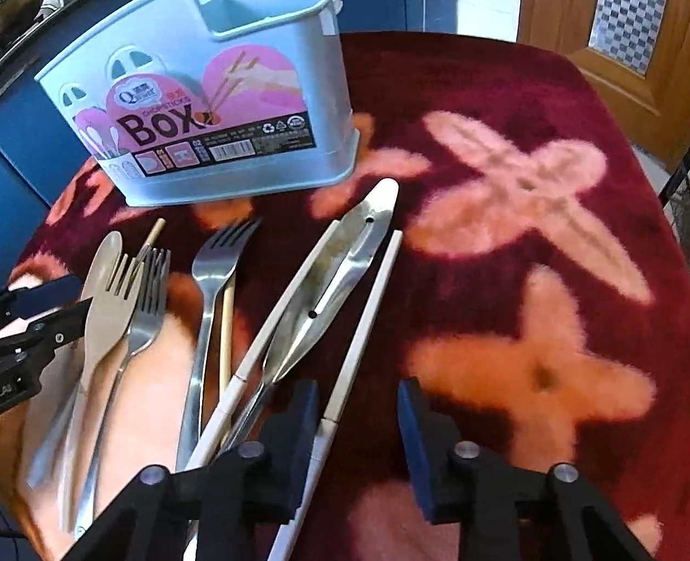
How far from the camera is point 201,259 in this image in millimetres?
155

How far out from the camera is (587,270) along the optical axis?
0.14 meters

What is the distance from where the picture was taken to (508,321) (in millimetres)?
127

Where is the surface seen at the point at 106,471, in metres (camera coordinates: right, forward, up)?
(-0.121, 0.115, -0.092)

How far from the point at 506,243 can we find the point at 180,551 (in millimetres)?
174

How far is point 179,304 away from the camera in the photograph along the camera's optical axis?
0.512ft

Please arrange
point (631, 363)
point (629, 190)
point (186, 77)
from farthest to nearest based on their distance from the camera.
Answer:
point (629, 190)
point (186, 77)
point (631, 363)

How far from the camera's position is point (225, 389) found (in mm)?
128

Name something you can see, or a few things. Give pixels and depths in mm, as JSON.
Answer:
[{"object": "white slender chopstick", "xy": [361, 328], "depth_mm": 131}]

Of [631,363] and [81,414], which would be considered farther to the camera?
[81,414]

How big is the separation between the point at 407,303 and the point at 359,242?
0.120ft

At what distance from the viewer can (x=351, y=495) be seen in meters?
0.10

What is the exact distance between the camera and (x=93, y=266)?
17.3 cm

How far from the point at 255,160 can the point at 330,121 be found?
49mm

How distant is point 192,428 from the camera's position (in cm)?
12.1

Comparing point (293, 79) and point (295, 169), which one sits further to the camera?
point (295, 169)

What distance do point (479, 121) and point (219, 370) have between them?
0.23 metres

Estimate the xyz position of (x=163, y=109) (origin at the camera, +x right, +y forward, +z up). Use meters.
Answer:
(-0.098, 0.144, 0.093)
